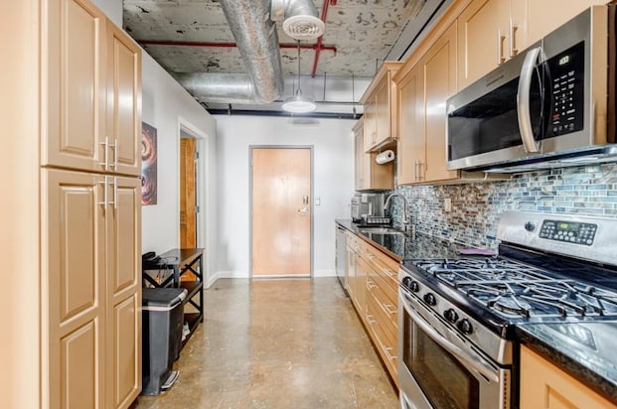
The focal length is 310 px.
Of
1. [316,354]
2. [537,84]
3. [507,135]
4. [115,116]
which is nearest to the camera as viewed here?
[537,84]

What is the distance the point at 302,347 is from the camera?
8.75 feet

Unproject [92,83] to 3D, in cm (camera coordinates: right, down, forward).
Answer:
(-100, -56, 145)

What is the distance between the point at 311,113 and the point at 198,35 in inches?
80.4

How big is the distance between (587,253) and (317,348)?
2021mm

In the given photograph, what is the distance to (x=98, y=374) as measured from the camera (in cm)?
150

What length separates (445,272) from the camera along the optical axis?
1.44 meters

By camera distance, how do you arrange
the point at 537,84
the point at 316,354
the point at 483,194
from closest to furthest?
the point at 537,84 < the point at 483,194 < the point at 316,354

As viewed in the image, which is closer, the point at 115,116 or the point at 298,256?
the point at 115,116

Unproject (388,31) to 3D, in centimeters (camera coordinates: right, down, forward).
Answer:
(80, -173, 310)

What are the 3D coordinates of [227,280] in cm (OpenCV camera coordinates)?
(-123, 114, 473)

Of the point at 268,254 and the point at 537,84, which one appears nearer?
the point at 537,84

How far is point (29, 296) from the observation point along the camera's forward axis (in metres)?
1.19

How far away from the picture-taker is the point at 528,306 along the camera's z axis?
0.98 metres

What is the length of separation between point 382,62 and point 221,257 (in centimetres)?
356

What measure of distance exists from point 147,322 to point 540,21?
2.54m

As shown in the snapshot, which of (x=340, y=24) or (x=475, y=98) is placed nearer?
(x=475, y=98)

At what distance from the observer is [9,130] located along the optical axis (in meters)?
1.20

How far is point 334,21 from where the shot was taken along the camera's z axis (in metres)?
2.91

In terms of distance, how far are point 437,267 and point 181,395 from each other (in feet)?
5.92

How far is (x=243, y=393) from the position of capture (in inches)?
81.5

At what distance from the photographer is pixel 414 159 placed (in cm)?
239

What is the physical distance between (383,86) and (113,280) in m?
2.72
